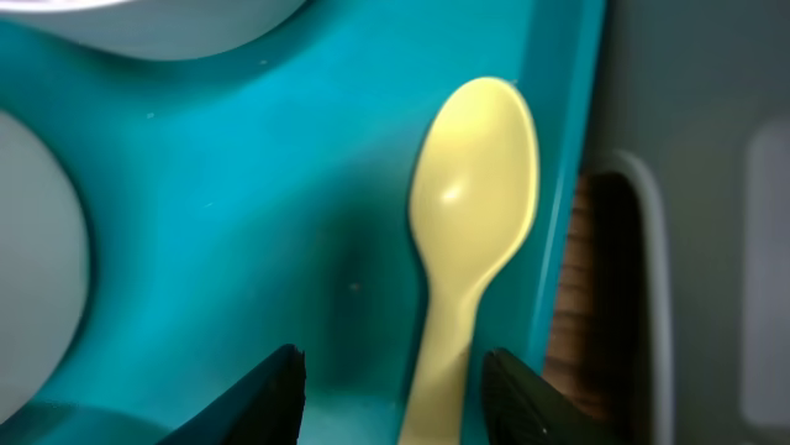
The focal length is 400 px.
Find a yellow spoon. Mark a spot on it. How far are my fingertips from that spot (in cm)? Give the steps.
Where the fingertips would meet: pixel (390, 367), depth ≈ 9.5 cm
Yellow spoon: pixel (475, 186), depth ≈ 10.8 cm
Ahead = object depth - fingertip depth = 10.8 - 9.5 = 1.3 cm
Right of the fingertips ≈ 2.3 cm
Down from the fingertips ≈ -4.4 cm
Total distance = sqrt(ahead^2 + right^2 + down^2) = sqrt(1.3^2 + 2.3^2 + (-4.4)^2) = 5.1 cm
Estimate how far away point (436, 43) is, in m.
0.121
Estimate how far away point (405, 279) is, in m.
0.116
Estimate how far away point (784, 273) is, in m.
0.065
